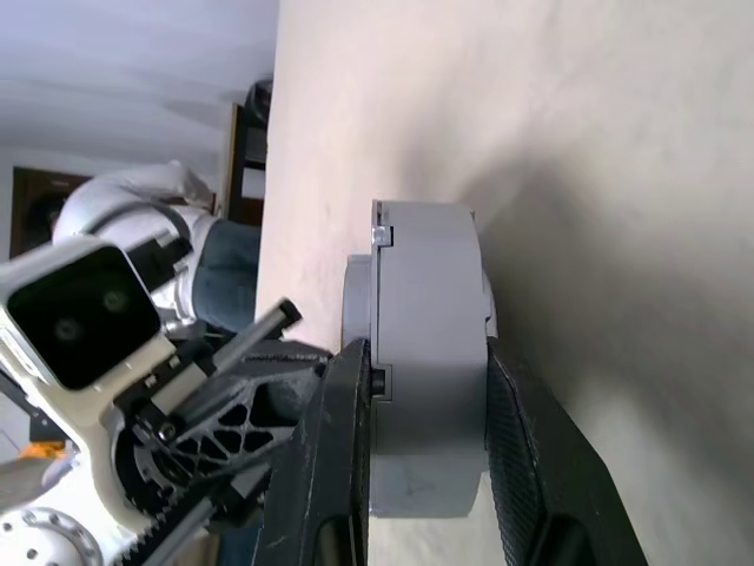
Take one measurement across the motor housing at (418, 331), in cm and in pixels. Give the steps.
Physical size ≈ 7.0 cm
Opposite edges: (418, 203), (418, 515)
Size in the image = 515 − 203 = 312 px
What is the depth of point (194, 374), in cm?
14.9
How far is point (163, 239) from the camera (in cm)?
19.3
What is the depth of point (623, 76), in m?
0.103
